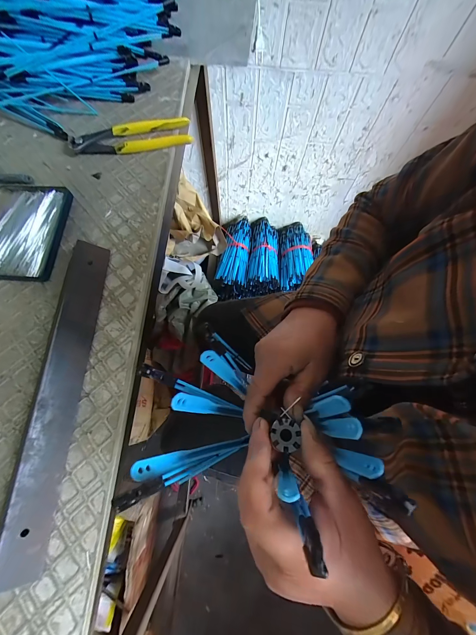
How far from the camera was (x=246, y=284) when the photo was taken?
0.932 metres

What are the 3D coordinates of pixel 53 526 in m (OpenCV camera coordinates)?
(-0.166, 0.187, 0.226)

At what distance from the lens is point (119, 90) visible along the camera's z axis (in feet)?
1.237

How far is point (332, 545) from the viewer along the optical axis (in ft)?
0.475

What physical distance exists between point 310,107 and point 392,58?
174 mm

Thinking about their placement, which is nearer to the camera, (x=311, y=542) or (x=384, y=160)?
(x=311, y=542)

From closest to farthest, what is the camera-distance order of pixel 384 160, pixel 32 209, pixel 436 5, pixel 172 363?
1. pixel 32 209
2. pixel 436 5
3. pixel 384 160
4. pixel 172 363

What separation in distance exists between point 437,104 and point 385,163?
6.31 inches

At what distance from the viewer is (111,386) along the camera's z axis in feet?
0.868

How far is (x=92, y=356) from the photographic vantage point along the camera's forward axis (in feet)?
0.896

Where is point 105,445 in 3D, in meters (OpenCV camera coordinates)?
(-0.130, 0.125, 0.247)

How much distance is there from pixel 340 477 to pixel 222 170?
89.1cm

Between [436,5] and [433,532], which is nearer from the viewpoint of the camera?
[433,532]

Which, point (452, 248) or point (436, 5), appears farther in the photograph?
point (436, 5)

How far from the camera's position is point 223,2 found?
0.440 metres

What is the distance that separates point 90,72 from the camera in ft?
1.220

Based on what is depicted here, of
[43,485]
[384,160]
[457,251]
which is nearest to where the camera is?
[457,251]

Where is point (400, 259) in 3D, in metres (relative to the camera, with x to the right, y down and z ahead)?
(0.133, -0.048, 0.207)

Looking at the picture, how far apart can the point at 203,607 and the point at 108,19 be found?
137.8 cm

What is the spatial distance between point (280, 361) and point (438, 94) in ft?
2.525

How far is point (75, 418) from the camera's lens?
0.834ft

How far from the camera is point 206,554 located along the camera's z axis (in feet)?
2.684
